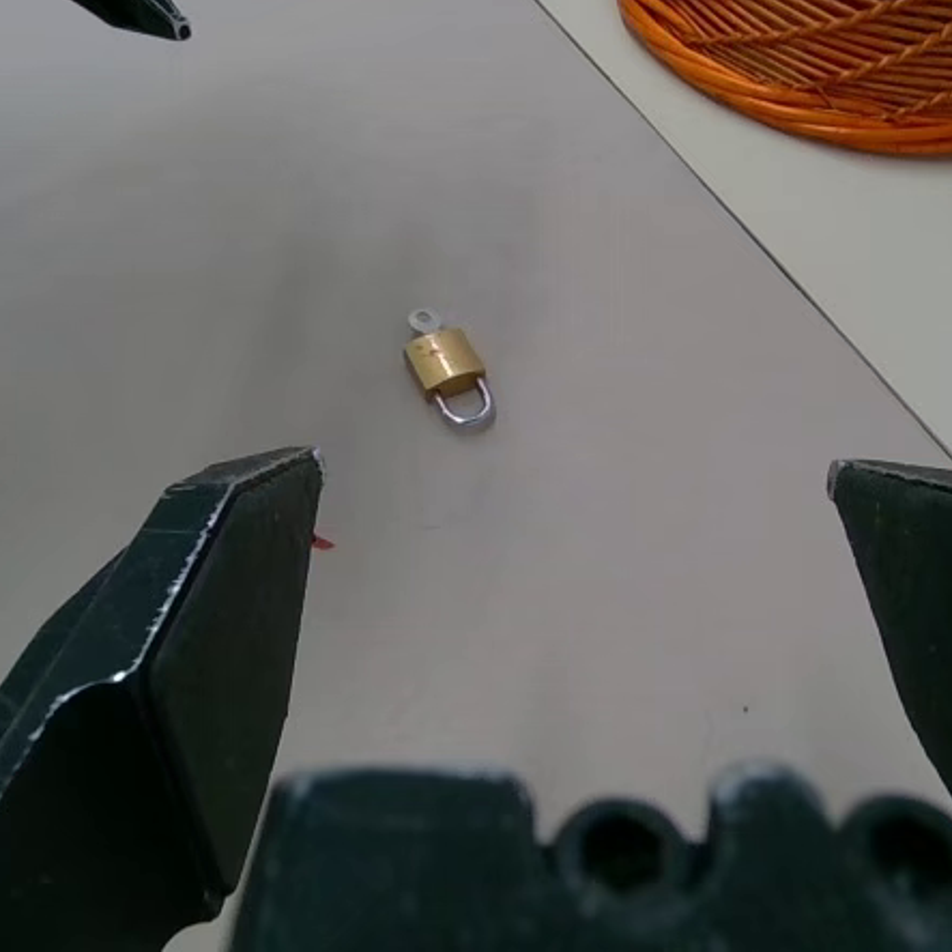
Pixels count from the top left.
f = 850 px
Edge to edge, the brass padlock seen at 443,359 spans 22 mm.
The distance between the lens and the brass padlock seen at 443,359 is 297 mm.
